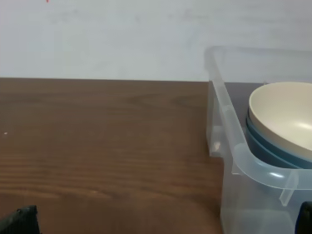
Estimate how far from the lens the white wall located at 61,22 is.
21.8 inches
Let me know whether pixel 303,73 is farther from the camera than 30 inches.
No
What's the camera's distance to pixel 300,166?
10.2 inches
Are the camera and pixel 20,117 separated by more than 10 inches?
Yes
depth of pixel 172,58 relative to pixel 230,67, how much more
8.1 inches
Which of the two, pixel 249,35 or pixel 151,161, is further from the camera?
Pixel 249,35
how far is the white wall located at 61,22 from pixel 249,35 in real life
15.3 inches
